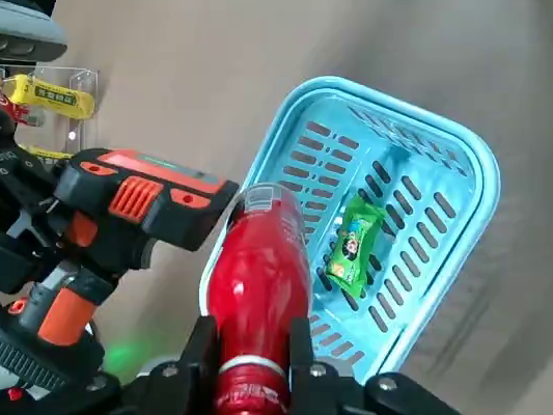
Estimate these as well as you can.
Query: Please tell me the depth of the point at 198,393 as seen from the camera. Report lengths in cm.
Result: 11.6 centimetres.
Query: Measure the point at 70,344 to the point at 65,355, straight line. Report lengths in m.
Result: 0.007 metres.
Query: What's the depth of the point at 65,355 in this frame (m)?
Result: 0.281 metres.
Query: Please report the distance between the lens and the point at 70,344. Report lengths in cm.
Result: 28.4 centimetres.
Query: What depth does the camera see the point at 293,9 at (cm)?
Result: 65.3 centimetres.
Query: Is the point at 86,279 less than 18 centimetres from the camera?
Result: No.
